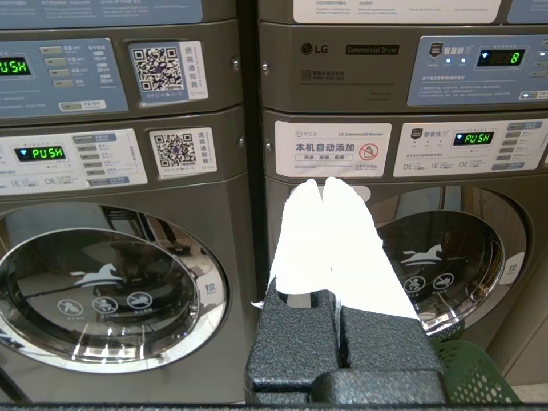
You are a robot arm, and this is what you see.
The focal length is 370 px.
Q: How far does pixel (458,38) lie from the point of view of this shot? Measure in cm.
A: 50.8
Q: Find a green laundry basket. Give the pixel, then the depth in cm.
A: (468,374), 102.3 cm
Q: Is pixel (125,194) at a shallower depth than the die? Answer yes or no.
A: No die in view.
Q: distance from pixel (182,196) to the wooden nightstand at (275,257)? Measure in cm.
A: No wooden nightstand in view.
